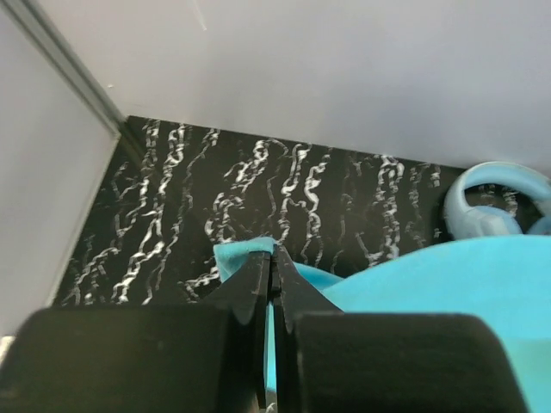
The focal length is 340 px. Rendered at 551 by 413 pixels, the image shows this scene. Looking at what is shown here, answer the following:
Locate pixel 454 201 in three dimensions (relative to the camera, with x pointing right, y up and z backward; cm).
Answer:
(28.3, 1.3, -53.2)

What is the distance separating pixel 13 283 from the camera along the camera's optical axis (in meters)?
0.495

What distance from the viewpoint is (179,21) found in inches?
16.22

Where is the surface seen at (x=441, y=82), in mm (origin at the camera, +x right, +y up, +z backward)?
(211, 163, -426)

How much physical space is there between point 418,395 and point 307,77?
47.7cm

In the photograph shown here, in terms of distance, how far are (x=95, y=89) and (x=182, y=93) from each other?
15.6 cm

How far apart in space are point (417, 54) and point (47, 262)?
62.5cm

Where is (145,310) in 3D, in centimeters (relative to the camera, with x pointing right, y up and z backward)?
(-1.3, -1.0, -3.4)

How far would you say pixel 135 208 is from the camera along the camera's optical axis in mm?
583

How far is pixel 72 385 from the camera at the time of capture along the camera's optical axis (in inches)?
1.14

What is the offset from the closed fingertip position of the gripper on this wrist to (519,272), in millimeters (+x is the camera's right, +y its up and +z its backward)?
(167, -23, -77)

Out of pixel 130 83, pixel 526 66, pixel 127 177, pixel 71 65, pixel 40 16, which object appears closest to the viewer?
pixel 526 66

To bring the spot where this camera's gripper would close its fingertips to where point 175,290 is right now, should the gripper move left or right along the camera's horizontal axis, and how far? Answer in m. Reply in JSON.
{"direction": "left", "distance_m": 0.160}

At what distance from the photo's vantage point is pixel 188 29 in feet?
1.385

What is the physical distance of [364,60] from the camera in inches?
16.39

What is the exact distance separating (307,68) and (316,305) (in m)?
0.423

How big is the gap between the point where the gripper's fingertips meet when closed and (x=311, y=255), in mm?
407

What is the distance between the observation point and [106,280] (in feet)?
1.769

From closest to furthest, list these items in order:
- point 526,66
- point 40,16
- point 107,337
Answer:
point 107,337 → point 526,66 → point 40,16

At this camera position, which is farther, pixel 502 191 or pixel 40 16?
pixel 502 191

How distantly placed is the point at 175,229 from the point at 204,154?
14.9 centimetres

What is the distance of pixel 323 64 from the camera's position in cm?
43.5

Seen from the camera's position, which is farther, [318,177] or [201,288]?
[318,177]

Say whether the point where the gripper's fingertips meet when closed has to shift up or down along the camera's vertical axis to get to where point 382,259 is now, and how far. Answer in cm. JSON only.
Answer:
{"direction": "down", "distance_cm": 6.2}

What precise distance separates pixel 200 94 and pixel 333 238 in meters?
0.322

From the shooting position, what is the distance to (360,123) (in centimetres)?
53.8
